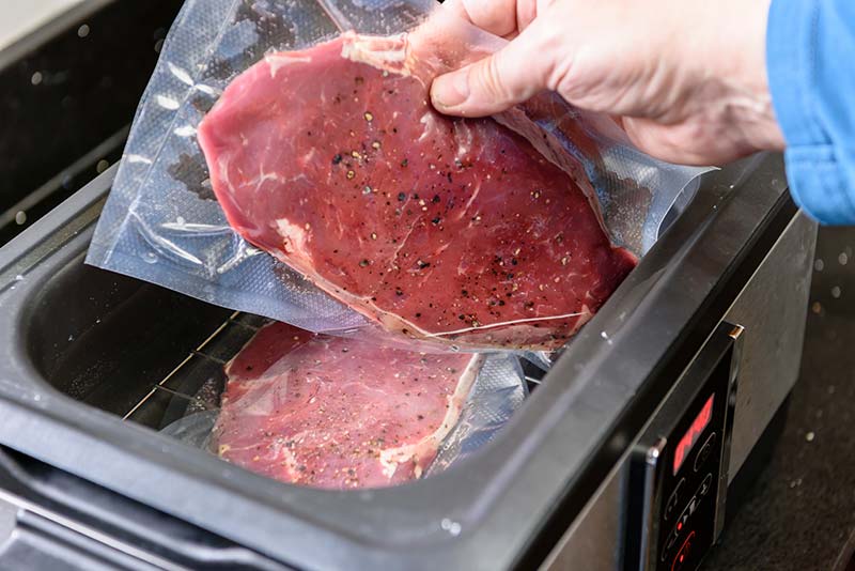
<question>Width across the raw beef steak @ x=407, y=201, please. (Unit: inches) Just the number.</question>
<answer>3.9</answer>
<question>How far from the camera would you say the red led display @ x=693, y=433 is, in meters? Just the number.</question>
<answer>0.769</answer>
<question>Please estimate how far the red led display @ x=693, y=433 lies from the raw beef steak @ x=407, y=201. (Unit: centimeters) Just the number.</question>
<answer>17.0</answer>
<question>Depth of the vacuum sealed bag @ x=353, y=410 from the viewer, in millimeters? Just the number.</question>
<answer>828</answer>
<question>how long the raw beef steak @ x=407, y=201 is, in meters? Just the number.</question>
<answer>0.204</answer>
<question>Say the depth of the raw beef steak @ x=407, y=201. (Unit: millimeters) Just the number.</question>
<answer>799</answer>
